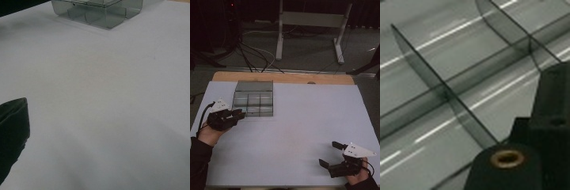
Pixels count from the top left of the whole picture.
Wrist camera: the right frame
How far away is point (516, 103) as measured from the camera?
0.798 ft

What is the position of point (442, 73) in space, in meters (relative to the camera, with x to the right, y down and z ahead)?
(-0.018, -0.013, 0.262)

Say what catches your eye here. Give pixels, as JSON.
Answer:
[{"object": "clear divided box", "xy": [466, 67]}]

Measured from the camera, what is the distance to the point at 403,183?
0.223 meters

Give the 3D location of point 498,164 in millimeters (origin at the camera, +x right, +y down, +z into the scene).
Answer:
(4, 12, 71)

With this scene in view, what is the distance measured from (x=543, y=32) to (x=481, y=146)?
80 mm

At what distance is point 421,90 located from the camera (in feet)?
0.836

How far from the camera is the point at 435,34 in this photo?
279mm

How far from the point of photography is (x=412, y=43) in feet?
0.902

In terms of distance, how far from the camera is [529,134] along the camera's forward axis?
77 millimetres

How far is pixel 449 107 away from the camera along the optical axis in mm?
241

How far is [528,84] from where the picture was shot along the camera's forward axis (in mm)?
250
